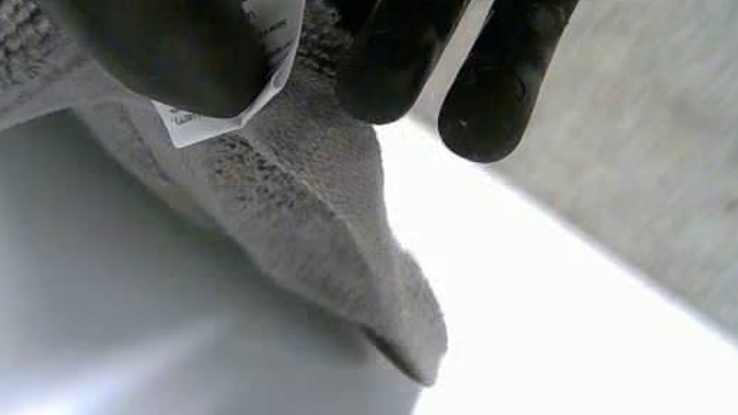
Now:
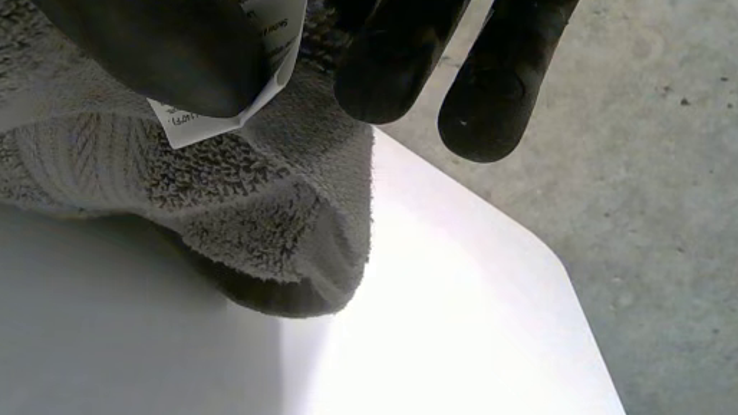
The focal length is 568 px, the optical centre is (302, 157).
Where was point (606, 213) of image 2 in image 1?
out of view
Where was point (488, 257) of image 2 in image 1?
out of view
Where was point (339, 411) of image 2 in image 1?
out of view
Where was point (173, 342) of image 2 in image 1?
out of view
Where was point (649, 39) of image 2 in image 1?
out of view
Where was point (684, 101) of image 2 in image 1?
out of view
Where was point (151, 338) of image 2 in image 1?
out of view
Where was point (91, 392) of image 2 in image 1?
out of view
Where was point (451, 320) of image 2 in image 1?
out of view
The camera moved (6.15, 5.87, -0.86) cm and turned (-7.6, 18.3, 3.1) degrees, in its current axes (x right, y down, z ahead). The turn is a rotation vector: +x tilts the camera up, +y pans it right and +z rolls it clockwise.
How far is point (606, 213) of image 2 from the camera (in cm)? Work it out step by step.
Match in image 1: out of view, so can't triangulate
Depth ≈ 63.9 cm
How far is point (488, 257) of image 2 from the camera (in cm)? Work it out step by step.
Match in image 1: out of view, so can't triangulate
Depth ≈ 51.5 cm
